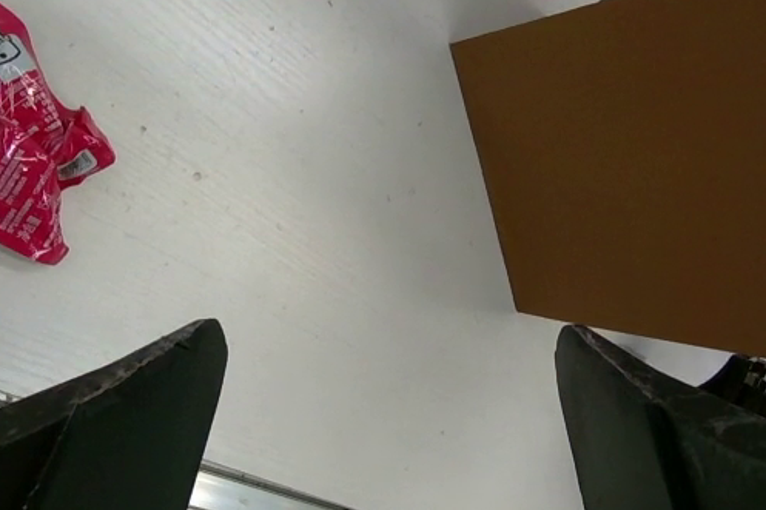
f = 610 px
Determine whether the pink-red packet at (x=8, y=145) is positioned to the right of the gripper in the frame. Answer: No
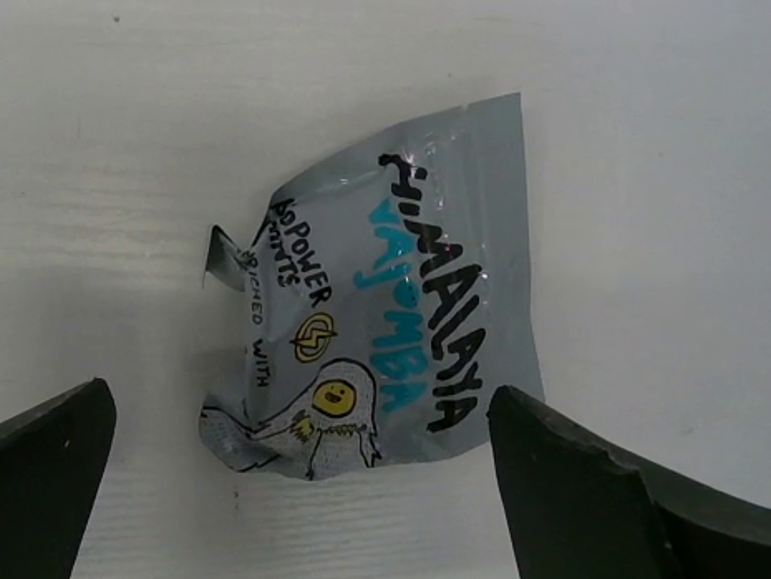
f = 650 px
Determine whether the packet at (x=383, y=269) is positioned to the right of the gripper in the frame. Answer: Yes
